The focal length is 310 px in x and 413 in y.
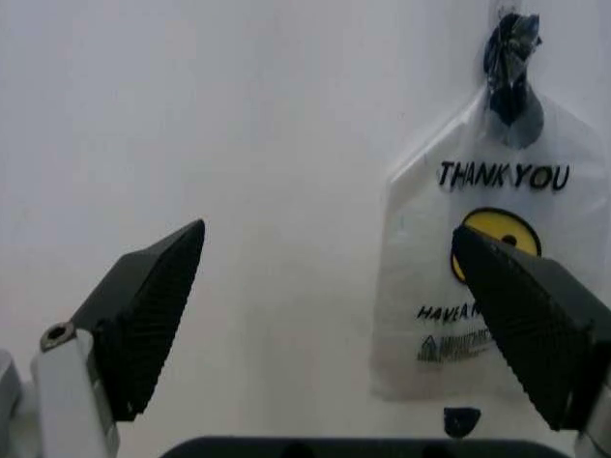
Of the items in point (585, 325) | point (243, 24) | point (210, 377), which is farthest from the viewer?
point (210, 377)

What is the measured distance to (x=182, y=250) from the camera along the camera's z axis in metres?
0.10

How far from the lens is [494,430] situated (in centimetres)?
52.8

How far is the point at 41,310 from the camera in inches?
16.22

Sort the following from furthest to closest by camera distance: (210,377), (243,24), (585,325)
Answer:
1. (210,377)
2. (243,24)
3. (585,325)

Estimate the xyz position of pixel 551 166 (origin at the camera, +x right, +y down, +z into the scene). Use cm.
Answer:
(32.2, -6.1, 41.3)

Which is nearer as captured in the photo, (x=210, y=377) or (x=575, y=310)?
(x=575, y=310)

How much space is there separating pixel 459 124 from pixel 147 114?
15.36 inches

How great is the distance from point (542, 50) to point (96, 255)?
611 millimetres

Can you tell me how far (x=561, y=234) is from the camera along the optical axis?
43.3cm

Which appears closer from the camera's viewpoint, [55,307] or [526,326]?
[526,326]

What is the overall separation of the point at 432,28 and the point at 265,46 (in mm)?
206

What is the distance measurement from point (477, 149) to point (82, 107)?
493mm

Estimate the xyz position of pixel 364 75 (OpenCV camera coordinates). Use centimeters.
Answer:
(7.4, -14.3, 39.3)

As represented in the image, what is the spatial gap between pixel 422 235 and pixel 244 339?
0.27 m

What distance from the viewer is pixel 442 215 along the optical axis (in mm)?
427

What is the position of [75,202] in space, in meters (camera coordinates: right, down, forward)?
(-0.288, -0.025, 0.389)

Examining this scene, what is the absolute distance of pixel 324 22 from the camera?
37.6 centimetres

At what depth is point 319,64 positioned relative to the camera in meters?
0.39

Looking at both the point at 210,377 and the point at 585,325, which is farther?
the point at 210,377

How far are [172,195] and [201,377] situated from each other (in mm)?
203

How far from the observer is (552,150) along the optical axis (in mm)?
411

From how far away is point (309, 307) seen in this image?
1.477 ft
